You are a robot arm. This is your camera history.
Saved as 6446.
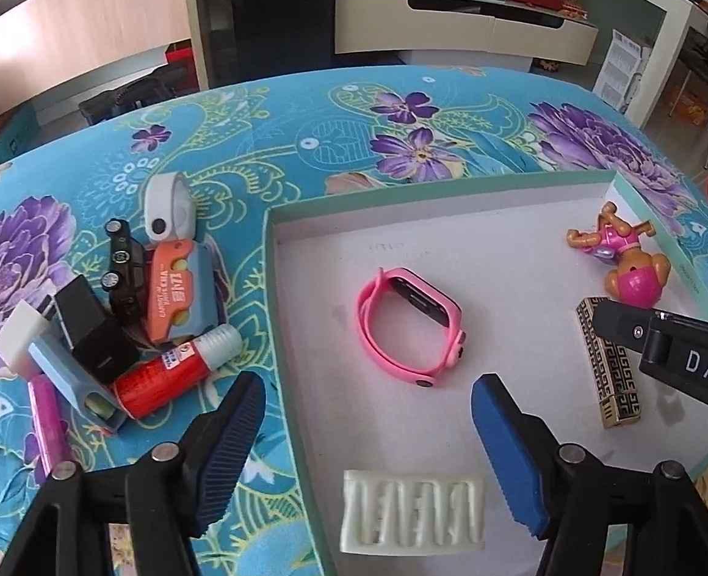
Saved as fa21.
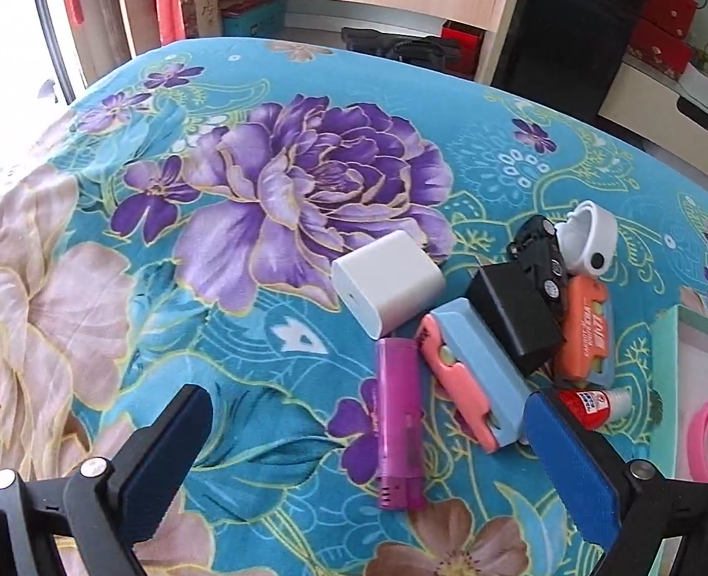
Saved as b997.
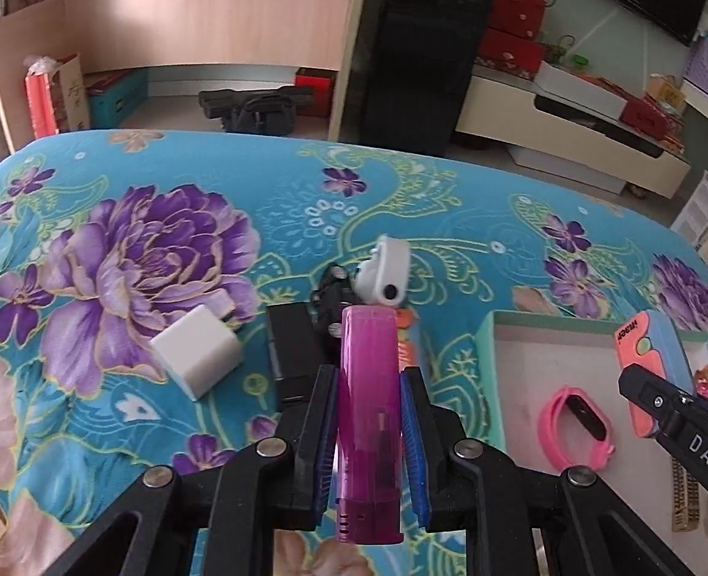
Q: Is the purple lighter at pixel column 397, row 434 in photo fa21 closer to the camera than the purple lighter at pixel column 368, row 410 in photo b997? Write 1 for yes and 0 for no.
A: 0
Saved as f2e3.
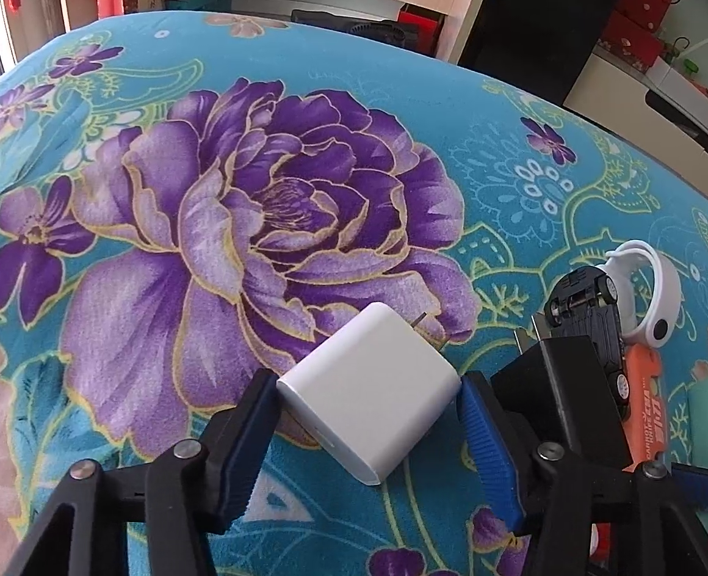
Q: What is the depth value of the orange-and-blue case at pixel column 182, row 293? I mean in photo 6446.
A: 198 millimeters
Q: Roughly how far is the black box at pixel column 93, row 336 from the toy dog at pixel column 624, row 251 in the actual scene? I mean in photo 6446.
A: 324 millimeters
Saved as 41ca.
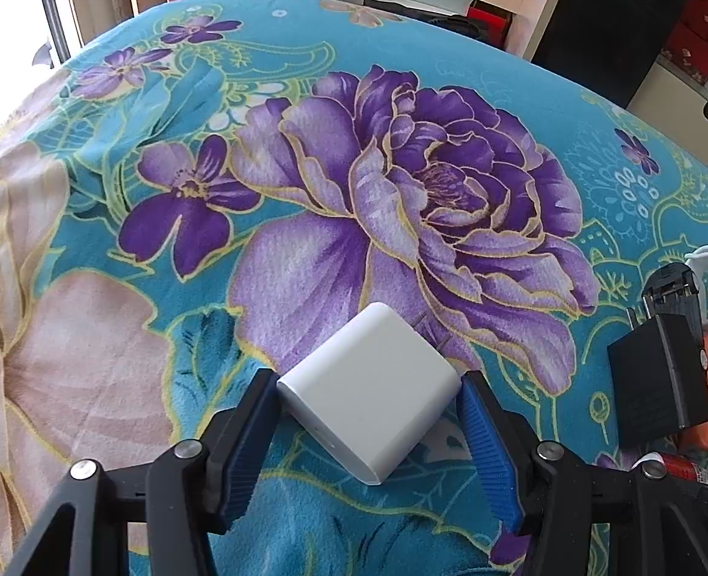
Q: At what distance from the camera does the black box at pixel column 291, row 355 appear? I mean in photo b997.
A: 192 millimeters
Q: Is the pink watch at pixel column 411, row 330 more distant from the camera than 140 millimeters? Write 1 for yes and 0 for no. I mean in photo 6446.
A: 1
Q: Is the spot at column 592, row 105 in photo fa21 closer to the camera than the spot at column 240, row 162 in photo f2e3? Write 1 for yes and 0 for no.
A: 0
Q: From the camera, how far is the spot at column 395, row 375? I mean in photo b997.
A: 123 millimeters
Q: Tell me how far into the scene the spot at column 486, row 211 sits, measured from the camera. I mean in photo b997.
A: 358 millimeters
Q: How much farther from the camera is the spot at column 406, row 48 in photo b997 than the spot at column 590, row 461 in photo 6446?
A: 942 millimeters
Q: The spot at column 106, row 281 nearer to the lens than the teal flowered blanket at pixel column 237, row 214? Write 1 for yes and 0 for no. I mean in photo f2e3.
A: 1
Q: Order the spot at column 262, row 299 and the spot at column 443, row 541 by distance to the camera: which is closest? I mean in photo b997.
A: the spot at column 443, row 541
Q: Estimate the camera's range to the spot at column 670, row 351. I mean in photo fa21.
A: 162 millimeters
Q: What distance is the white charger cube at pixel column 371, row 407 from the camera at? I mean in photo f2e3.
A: 103 millimeters
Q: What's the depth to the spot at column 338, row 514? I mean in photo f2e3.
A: 103 millimeters
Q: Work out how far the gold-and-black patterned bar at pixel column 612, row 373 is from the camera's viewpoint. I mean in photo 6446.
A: 168 millimeters
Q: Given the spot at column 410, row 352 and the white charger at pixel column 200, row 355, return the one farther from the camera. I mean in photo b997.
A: the spot at column 410, row 352
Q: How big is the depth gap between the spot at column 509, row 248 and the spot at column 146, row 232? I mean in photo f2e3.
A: 31 millimeters
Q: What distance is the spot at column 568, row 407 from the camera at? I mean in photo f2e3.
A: 98 millimeters
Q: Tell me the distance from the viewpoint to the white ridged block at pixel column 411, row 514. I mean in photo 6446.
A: 111 millimeters
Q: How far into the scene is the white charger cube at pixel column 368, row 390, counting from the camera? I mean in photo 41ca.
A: 103 millimeters
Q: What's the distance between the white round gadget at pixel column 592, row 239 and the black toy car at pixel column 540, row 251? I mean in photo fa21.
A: 35 millimeters
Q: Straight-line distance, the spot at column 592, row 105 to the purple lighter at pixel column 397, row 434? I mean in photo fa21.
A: 1302 millimeters
